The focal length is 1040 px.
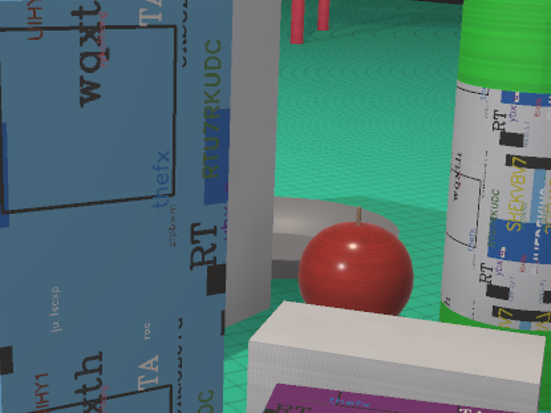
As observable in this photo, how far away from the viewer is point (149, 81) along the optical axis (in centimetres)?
27.3

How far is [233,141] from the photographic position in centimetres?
56.4

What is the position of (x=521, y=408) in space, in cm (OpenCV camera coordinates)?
(10.0, 8.2, 43.0)

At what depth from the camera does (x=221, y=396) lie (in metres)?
0.308

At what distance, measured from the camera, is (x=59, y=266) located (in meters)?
0.271

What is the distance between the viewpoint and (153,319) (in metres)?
0.290

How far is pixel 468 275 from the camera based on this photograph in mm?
499

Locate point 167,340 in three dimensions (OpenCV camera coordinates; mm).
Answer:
(-30, 38, 294)

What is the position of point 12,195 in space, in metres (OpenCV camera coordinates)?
(-0.066, -0.003, 0.260)

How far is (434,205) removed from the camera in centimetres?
88.5

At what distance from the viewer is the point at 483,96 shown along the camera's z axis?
477 mm

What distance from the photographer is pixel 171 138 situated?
280mm
